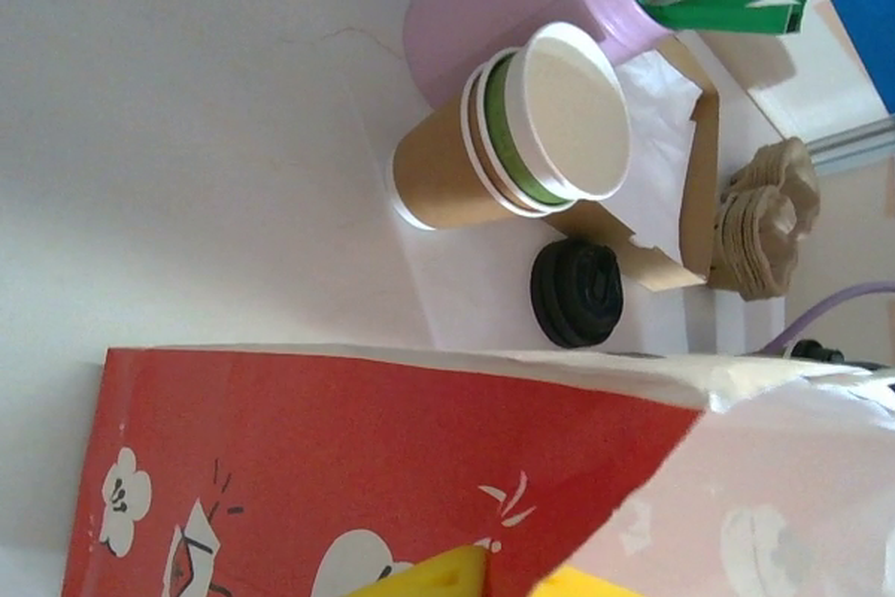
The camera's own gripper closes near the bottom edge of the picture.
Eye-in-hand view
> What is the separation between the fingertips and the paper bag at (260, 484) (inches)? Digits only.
2.9
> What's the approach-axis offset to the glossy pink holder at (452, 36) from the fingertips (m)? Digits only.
0.341
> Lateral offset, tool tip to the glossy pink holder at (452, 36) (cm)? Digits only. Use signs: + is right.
-2.0
